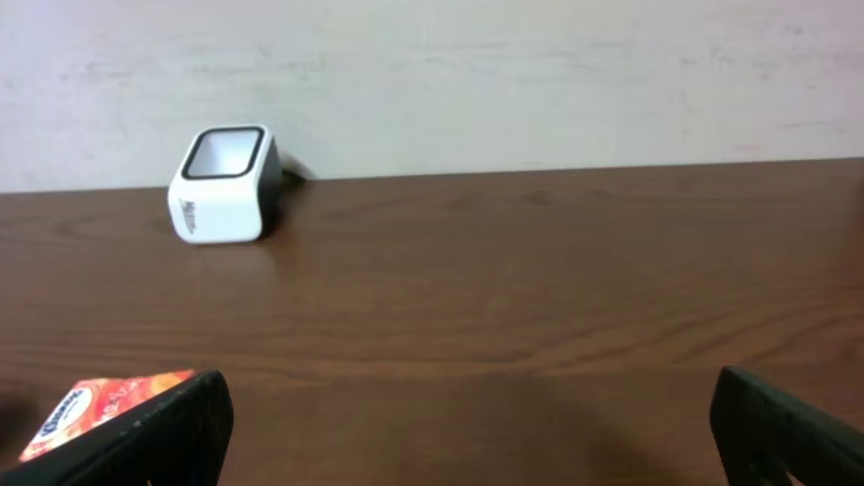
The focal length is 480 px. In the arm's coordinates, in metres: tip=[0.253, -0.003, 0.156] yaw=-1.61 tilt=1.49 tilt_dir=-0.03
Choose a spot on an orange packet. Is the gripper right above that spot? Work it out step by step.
Orange packet: at (99, 398)
Spot straight below the gripper: below the image
Offset right in the image ≈ -0.227 m
Offset up in the image ≈ 0.132 m
Image right, in the arm's axes = (cos(yaw), sin(yaw)) = (cos(-1.61), sin(-1.61)) = (-0.039, -0.999)
Image up, in the arm's axes = (-sin(yaw), cos(yaw)) = (0.999, -0.039)
Move = offset right * image right + offset up * image up = -0.227 * (-0.039, -0.999) + 0.132 * (0.999, -0.039) = (0.141, 0.222) m
New position = tip + move = (0.253, -0.003) + (0.141, 0.222) = (0.394, 0.219) m
Length of the move = sqrt(0.141^2 + 0.222^2) = 0.263 m
Lined up (within 0.02 m)? 0.263 >= 0.02, so no
